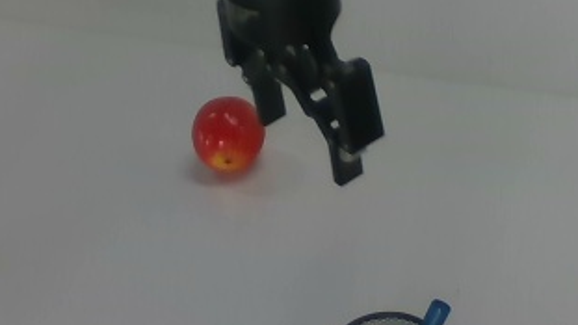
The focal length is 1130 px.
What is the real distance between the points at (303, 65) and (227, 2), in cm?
6.3
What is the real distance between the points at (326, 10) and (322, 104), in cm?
6.7
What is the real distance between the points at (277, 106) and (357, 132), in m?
0.12
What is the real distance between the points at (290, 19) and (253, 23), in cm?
2.4
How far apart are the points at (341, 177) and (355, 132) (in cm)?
5.2
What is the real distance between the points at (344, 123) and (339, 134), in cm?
1.7
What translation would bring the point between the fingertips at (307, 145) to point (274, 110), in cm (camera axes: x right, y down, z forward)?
-2.4, -2.5, 2.6
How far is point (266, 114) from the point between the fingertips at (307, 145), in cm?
4.4
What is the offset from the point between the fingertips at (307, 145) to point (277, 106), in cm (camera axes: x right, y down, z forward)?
-2.1, -2.8, 2.7
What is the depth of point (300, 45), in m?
0.72
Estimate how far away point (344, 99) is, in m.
0.70
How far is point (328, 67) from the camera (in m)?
0.71
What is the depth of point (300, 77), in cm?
73.5
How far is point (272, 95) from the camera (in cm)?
82.5
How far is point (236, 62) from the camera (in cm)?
81.6
